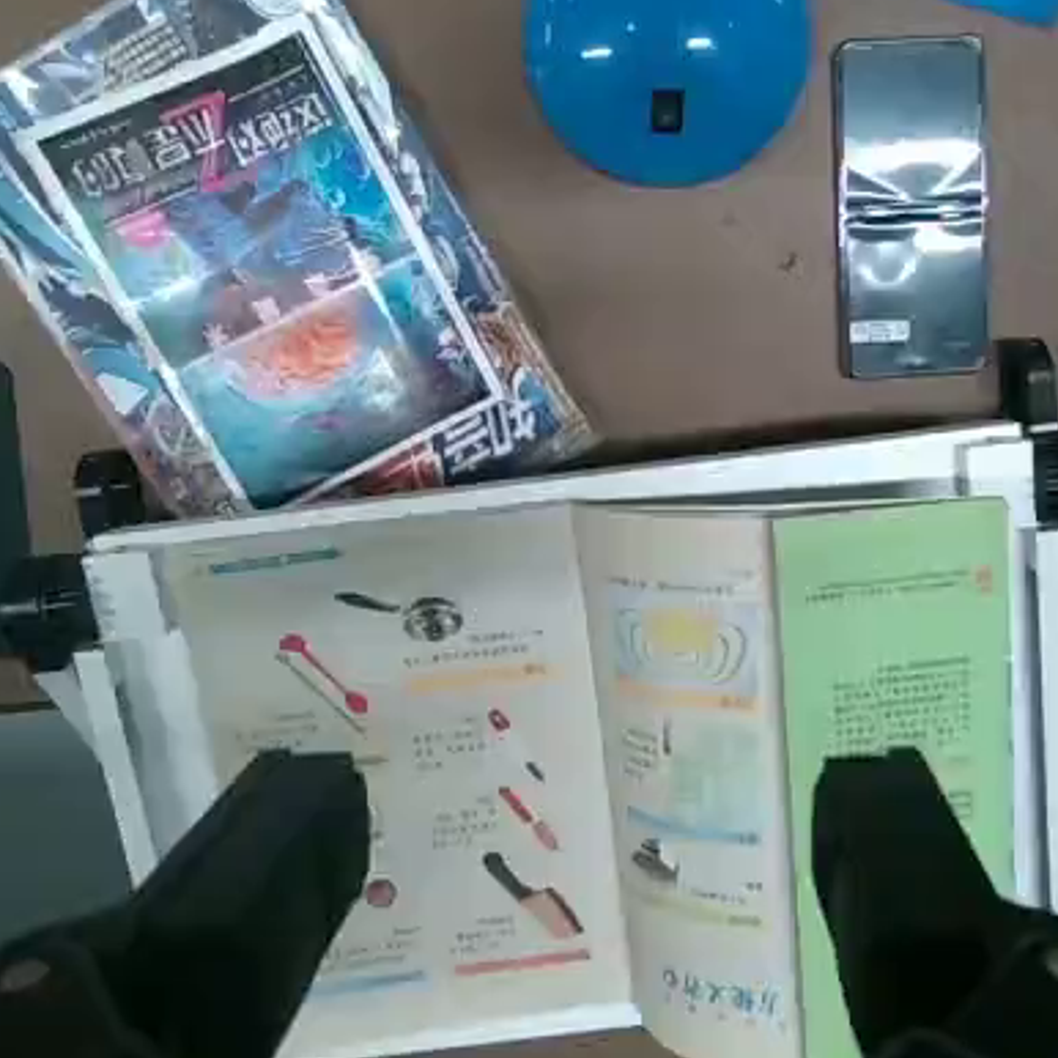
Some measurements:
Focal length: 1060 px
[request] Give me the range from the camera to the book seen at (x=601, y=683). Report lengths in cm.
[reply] 44.3
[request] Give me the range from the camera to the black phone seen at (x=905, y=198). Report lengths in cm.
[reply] 53.3
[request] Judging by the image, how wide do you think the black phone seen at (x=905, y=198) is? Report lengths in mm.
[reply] 76
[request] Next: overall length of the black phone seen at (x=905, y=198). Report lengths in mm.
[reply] 168
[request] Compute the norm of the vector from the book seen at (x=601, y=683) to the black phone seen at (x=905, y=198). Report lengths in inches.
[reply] 11.1
